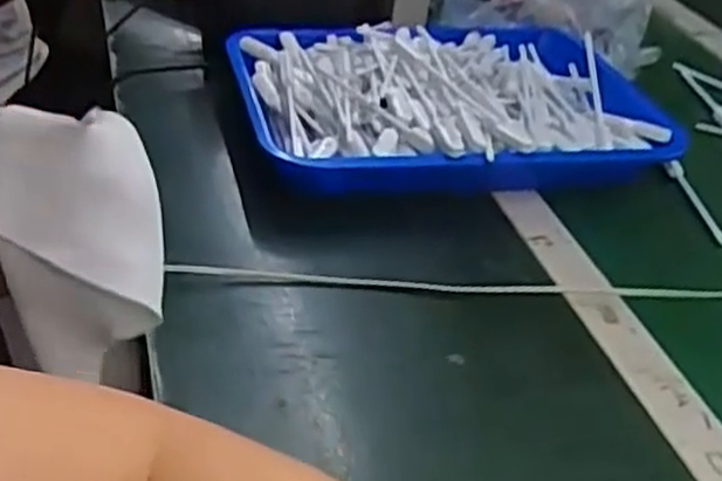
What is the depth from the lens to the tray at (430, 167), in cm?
78.3
